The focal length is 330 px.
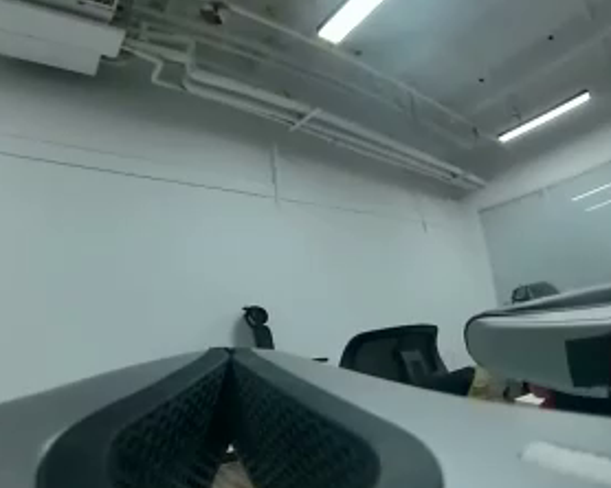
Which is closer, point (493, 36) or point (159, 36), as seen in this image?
point (159, 36)

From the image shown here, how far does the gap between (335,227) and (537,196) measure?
3.358 meters

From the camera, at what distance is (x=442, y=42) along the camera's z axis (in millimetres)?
2832

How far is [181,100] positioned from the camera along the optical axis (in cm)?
263.4

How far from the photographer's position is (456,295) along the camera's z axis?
4687 mm

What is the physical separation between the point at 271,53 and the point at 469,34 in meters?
1.888

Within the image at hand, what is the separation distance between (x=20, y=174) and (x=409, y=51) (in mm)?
3538

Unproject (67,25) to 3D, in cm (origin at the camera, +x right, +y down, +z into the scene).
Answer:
(-153.7, -146.0, 154.7)

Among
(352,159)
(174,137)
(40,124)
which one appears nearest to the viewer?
(40,124)

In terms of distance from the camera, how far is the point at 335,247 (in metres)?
3.392

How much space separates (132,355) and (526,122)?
5097 mm

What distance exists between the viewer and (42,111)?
1849 mm

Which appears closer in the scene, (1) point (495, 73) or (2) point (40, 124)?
(2) point (40, 124)

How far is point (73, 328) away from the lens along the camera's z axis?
5.948 ft

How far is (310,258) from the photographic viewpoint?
3.166 metres

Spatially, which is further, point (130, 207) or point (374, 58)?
point (374, 58)

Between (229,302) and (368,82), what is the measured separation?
103.73 inches

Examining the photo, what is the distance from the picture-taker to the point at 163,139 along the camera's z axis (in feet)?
8.073

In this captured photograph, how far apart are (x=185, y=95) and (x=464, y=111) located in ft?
11.054

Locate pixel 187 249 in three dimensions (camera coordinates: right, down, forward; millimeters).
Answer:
(-889, 55, 2430)

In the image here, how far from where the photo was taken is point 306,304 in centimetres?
302.7

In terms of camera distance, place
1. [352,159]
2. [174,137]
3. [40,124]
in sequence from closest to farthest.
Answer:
[40,124]
[174,137]
[352,159]

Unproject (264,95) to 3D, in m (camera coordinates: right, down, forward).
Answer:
(-0.303, -1.221, 2.554)
